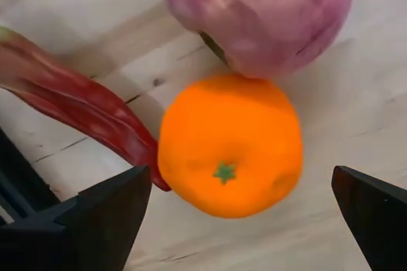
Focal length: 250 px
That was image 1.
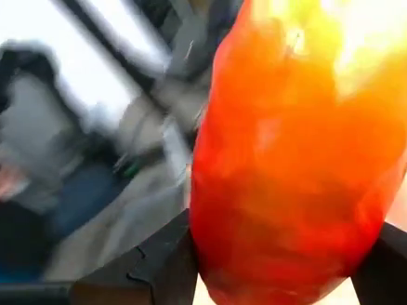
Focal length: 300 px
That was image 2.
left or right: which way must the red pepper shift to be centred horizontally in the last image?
Left

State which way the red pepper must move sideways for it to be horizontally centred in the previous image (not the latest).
Right

